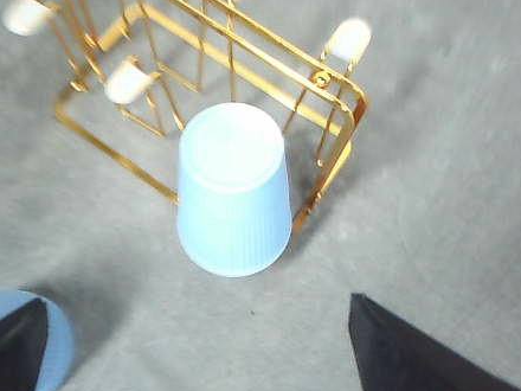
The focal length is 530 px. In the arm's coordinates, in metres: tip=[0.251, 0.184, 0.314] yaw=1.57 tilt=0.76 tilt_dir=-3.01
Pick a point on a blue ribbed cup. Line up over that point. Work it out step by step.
Blue ribbed cup: pixel (233, 207)
Going straight down, the gripper lands at: (245, 372)
Gap right in the image ≈ 0.000 m
Gap up in the image ≈ 0.077 m
Image right, in the arm's axes = (cos(yaw), sin(yaw)) = (cos(1.57), sin(1.57)) = (0.001, 1.000)
Image up, in the arm's axes = (-sin(yaw), cos(yaw)) = (-1.000, 0.001)
Move = gap right × image right + gap up × image up = 0.000 × (0.001, 1.000) + 0.077 × (-1.000, 0.001) = (-0.077, 0.000) m
New position = tip + move = (0.251, 0.184) + (-0.077, 0.000) = (0.174, 0.184) m
Length of the move = √((-0.077)² + 0.000²) = 0.077 m
Lined up before the move (within 0.02 m)? 0.077 ≥ 0.02, so no
